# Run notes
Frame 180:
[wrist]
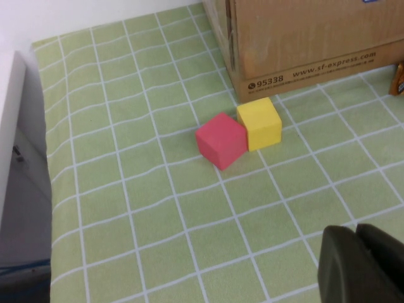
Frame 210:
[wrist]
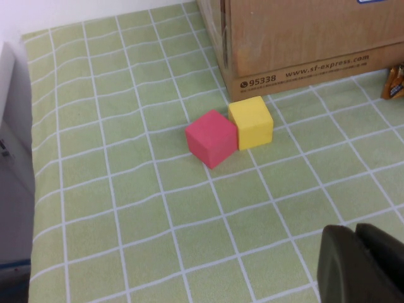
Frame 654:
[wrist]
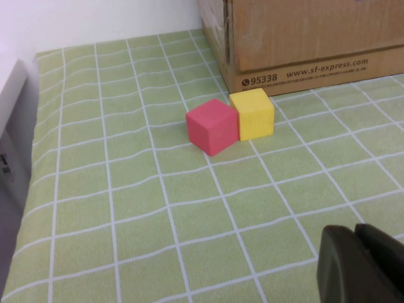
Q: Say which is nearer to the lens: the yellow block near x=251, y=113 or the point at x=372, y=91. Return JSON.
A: {"answer": "yellow block near x=251, y=113"}
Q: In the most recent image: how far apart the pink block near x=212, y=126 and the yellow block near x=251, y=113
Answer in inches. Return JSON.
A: {"answer_in": 1.8}
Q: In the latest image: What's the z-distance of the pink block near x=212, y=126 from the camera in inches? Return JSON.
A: {"answer_in": 14.7}
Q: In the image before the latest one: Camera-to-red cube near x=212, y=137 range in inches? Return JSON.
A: {"answer_in": 15.0}
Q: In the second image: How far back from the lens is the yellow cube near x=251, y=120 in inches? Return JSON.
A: {"answer_in": 15.4}
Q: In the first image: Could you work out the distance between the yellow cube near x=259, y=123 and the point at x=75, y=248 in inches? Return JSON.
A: {"answer_in": 8.8}
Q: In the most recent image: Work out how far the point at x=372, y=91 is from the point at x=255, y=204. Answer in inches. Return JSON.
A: {"answer_in": 9.2}
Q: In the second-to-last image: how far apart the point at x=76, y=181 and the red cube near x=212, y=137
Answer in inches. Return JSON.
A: {"answer_in": 6.1}
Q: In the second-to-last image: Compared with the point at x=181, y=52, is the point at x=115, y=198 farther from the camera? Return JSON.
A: {"answer": false}
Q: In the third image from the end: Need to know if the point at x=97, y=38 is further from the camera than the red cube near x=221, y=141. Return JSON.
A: {"answer": true}
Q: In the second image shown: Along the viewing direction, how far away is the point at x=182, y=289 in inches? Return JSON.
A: {"answer_in": 12.9}
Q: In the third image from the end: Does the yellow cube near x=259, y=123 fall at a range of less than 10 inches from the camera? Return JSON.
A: {"answer": false}
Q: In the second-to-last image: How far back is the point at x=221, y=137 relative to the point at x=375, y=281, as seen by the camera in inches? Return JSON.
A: {"answer_in": 11.9}
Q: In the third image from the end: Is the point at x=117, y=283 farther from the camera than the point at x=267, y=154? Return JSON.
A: {"answer": false}
